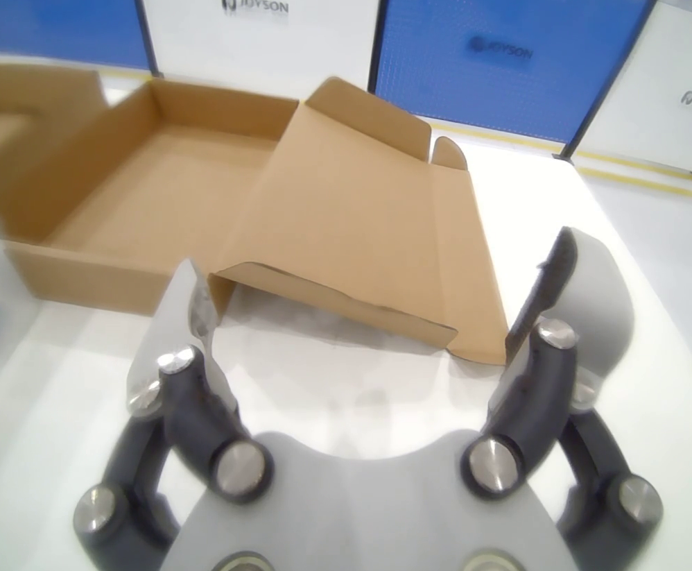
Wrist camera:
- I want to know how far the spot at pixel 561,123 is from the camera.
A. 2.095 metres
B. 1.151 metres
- A
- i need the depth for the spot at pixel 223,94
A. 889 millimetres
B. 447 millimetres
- B
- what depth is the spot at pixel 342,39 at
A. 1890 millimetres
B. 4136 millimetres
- A
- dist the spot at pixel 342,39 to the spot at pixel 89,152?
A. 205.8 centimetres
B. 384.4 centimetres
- A
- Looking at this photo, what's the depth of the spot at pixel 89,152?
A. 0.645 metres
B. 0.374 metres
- B
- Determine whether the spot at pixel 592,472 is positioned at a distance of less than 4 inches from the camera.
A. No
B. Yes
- B
